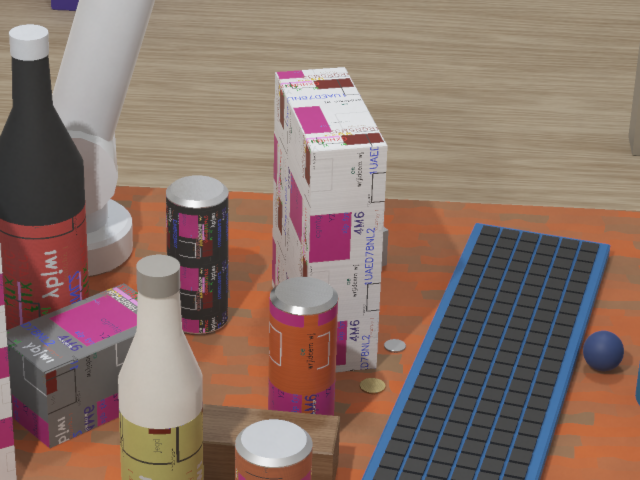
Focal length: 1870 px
> The coin seen at x=394, y=345 — depth?
5.3 feet.
> The can seen at x=199, y=250: less than 9.1 feet from camera? Write 1 for yes and 0 for no.
1
> How distant is the spot at x=301, y=96 from the coin seen at x=394, y=345?
0.8 feet.
> The box seen at x=330, y=201 or the spot at x=133, y=229: which one is farther away from the camera?
The spot at x=133, y=229.
> Has the spot at x=301, y=96 got more than 2 feet of space between it and the camera? Write 1 for yes and 0 for no.
1
> Is the spot at x=376, y=107 or the spot at x=339, y=165 the nearer one?
The spot at x=339, y=165.
> Please tell me the depth of the spot at x=83, y=335 as seen from the camera.
4.9 feet.
